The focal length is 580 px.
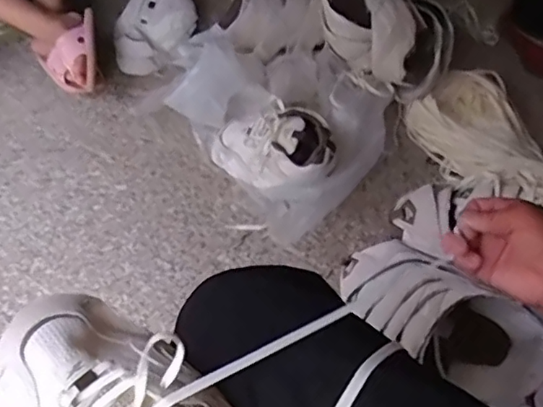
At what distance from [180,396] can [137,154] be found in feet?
2.656

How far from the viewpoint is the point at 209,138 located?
1124mm

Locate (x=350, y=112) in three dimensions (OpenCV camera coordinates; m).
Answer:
(0.146, -0.167, 1.072)

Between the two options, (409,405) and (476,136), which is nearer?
(409,405)

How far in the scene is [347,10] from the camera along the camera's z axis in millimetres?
1253

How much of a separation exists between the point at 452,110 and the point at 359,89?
0.639 feet

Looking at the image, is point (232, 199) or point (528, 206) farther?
point (232, 199)

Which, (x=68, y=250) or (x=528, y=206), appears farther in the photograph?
(x=68, y=250)

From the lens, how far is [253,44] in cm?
121.3

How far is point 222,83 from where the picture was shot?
3.537 ft

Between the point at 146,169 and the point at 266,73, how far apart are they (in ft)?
1.002

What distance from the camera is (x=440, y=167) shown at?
3.474ft

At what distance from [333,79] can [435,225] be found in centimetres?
39.7

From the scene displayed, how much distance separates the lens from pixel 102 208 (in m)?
1.066

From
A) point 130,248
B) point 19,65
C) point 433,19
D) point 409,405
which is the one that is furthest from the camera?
point 19,65

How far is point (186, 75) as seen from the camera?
113.0cm

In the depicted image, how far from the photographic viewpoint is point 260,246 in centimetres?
99.8

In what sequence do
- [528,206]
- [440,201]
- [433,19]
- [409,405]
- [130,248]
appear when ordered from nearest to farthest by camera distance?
1. [409,405]
2. [528,206]
3. [440,201]
4. [130,248]
5. [433,19]

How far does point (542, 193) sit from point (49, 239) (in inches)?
31.84

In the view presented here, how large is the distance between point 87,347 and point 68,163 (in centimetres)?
77.1

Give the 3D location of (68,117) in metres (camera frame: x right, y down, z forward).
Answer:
(-0.425, -0.181, 1.218)

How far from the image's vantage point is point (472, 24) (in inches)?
49.63

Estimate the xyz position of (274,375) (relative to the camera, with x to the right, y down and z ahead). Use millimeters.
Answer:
(2, 125, 422)
